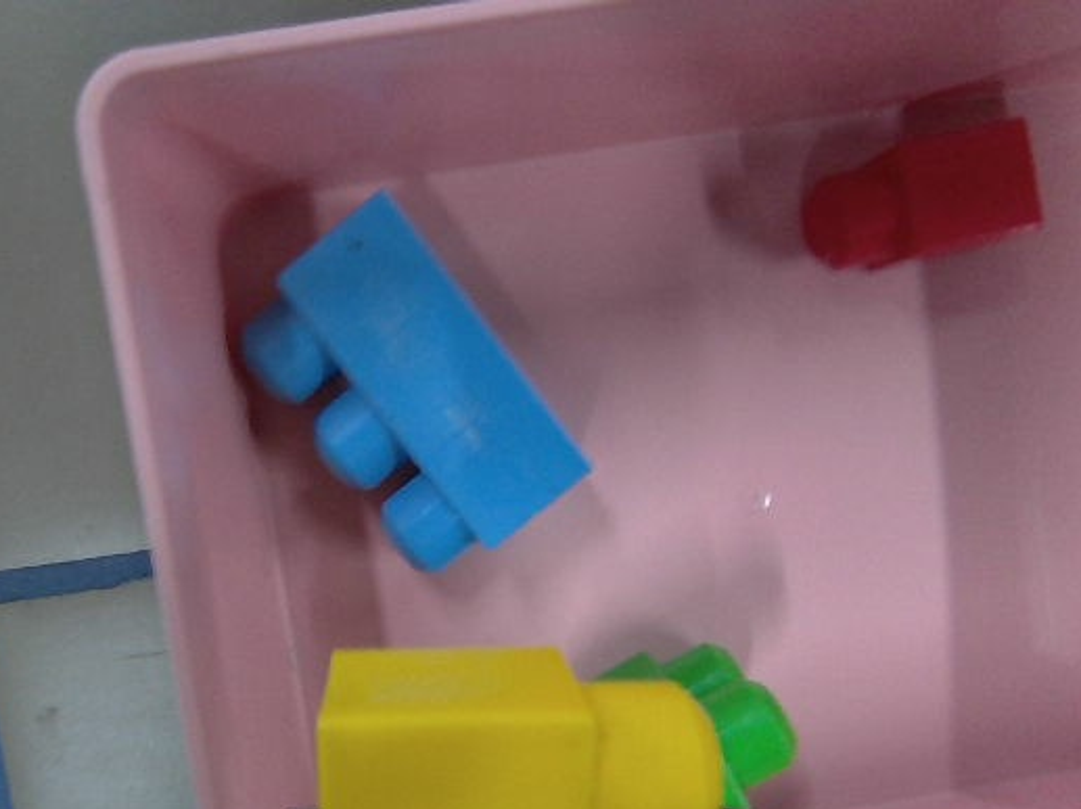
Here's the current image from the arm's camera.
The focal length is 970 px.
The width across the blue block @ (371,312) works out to 58 millimeters.
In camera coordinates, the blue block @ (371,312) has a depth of 264 millimeters.
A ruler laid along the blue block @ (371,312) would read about 95 millimeters.
